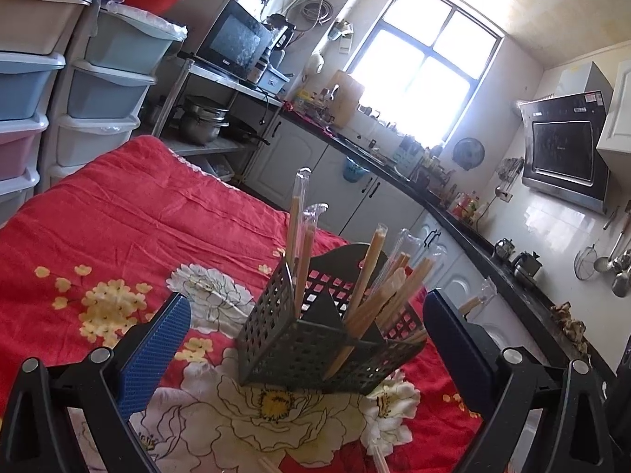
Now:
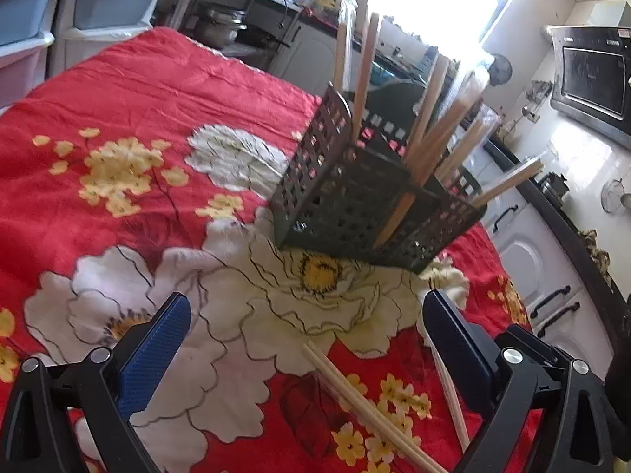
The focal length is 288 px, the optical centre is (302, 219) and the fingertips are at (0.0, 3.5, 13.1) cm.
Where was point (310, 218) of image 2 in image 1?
[266, 365]
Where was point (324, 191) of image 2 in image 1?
[276, 348]
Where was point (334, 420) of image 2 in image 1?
out of view
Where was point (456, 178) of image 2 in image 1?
[399, 317]
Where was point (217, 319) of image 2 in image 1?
[193, 441]
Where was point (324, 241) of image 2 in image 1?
[280, 378]
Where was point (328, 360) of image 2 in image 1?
[278, 470]
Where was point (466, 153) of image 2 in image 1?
[412, 290]
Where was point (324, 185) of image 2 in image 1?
[275, 345]
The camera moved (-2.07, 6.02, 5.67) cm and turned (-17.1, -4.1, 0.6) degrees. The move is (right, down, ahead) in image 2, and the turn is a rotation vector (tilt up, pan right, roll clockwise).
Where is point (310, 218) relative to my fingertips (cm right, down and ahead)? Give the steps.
Match in image 1: (266, 365)
Lens distortion: too large to triangulate
Estimated depth ≈ 21.7 cm
Right of the camera = (x - centre x) * depth / focal length = (310 - 302) * 21.7 / 288 = 0.6 cm
Down from the camera = (y - centre y) * depth / focal length = (218 - 219) * 21.7 / 288 = -0.1 cm
From the fingertips = (right, down, depth) - fingertips = (0.6, -0.1, 21.7) - (0.0, 3.5, 13.1) = (0.6, -3.6, 8.6) cm
Between the fingers? no
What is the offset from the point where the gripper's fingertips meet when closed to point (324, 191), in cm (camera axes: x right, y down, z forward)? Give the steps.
Match in image 1: (276, 348)
Lens distortion: too large to triangulate
Estimated depth ≈ 20.0 cm
Right of the camera = (x - centre x) * depth / focal length = (324 - 302) * 20.0 / 288 = 1.5 cm
Down from the camera = (y - centre y) * depth / focal length = (191 - 219) * 20.0 / 288 = -1.9 cm
From the fingertips = (right, down, depth) - fingertips = (1.5, -1.9, 20.0) - (0.0, 3.5, 13.1) = (1.5, -5.4, 6.9) cm
Between the fingers? no
